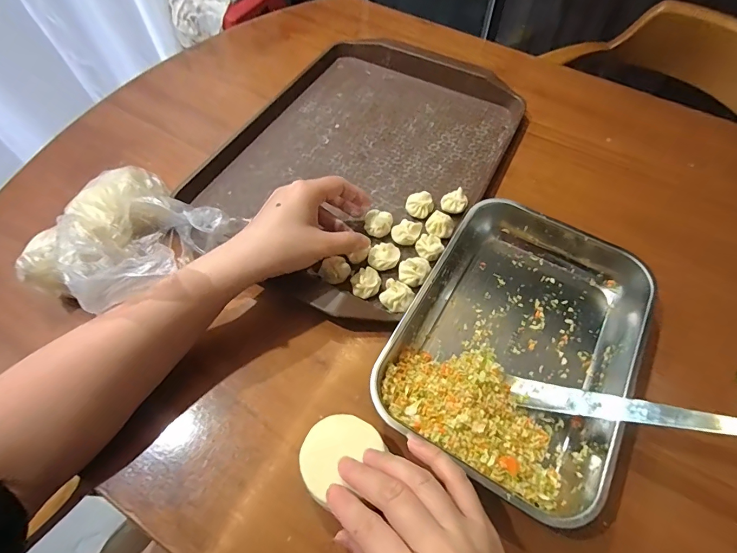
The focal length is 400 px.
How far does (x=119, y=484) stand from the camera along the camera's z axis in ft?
1.059

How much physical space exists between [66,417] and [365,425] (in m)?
0.214

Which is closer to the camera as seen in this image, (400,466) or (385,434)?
(400,466)

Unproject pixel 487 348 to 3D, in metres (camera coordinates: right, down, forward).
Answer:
(0.111, 0.066, 0.367)

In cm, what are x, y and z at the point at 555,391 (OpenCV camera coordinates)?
(15.9, 9.7, 33.4)

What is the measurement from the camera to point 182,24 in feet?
4.542

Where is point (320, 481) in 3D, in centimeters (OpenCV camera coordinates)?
(-3.3, 14.3, 28.7)

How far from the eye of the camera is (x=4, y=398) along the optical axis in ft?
0.944

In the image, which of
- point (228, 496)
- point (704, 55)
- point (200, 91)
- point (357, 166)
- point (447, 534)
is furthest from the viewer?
point (704, 55)

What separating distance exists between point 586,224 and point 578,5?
100.0cm

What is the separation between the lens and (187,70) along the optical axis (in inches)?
23.55

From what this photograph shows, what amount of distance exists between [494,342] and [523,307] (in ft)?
0.168

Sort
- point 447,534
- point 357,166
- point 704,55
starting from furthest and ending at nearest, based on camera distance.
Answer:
point 704,55 → point 357,166 → point 447,534

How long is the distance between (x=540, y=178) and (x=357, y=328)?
0.302 m

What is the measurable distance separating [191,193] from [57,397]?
0.243 m

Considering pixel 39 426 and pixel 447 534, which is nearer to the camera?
pixel 447 534

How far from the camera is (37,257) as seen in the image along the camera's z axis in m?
0.363

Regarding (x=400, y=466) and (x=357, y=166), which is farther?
(x=357, y=166)

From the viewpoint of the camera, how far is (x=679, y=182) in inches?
18.92

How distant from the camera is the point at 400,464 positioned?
0.274 meters

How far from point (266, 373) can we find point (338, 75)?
444 mm

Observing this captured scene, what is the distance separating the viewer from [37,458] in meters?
0.295

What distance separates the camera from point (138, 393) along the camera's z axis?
1.076 ft
